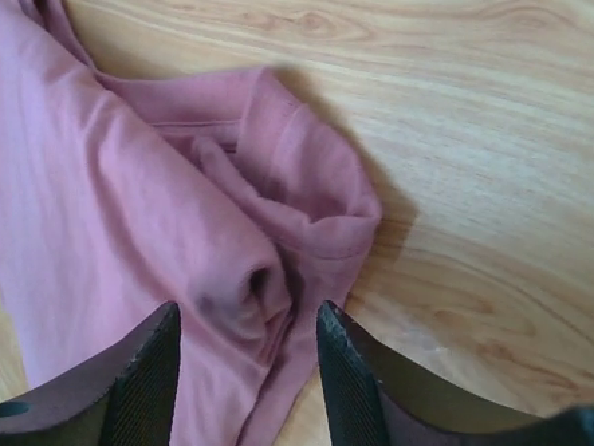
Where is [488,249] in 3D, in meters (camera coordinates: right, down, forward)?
(0.048, 0.007, 0.135)

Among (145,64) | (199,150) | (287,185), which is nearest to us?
(287,185)

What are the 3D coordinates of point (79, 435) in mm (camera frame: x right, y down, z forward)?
(-28, 27, 63)

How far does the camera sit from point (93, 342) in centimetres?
22.5

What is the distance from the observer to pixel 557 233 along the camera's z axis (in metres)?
0.124

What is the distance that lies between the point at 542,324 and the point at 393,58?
0.079m

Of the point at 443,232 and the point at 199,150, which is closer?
the point at 443,232

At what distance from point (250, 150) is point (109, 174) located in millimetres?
57

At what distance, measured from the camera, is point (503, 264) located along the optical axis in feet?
0.437

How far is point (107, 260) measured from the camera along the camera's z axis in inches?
7.78

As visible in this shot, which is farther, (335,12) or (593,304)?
(335,12)

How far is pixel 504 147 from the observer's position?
130mm

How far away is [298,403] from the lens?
0.613ft

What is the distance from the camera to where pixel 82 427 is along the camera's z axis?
6.4 cm

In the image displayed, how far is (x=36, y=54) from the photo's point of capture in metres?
0.218

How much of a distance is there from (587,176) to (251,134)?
0.316 feet

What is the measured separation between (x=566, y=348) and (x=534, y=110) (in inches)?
2.21

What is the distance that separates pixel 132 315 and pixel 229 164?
71 millimetres

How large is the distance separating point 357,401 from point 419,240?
0.061 meters

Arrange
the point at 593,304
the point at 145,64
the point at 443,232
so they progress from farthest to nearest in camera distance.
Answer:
the point at 145,64 → the point at 443,232 → the point at 593,304

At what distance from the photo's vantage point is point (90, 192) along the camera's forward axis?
19.5 cm

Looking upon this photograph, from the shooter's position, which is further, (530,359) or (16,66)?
(16,66)

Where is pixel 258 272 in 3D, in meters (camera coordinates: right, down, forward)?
(-0.012, 0.015, 0.157)
